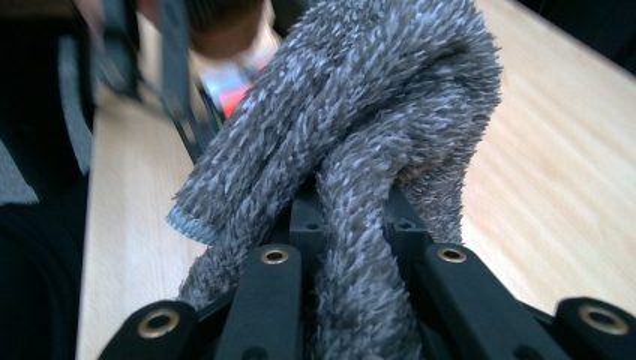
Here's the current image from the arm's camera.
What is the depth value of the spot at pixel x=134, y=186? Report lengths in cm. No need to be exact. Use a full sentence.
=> The distance from the camera to the spot at pixel x=134, y=186 comes out to 23 cm.
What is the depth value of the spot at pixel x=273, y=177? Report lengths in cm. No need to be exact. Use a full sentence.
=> The distance from the camera to the spot at pixel x=273, y=177 comes out to 8 cm.
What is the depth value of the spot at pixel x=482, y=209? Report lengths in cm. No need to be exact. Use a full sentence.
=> The distance from the camera to the spot at pixel x=482, y=209 comes out to 25 cm.
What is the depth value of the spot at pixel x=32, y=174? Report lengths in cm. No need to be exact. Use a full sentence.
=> The distance from the camera to the spot at pixel x=32, y=174 comes out to 39 cm.
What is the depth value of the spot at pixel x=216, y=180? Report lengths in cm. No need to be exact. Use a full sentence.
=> The distance from the camera to the spot at pixel x=216, y=180 comes out to 9 cm.
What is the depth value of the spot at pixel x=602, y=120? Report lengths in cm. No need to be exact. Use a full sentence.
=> The distance from the camera to the spot at pixel x=602, y=120 comes out to 34 cm.
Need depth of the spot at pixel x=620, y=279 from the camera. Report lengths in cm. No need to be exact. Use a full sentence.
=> The distance between the lens and the spot at pixel x=620, y=279 is 22 cm.
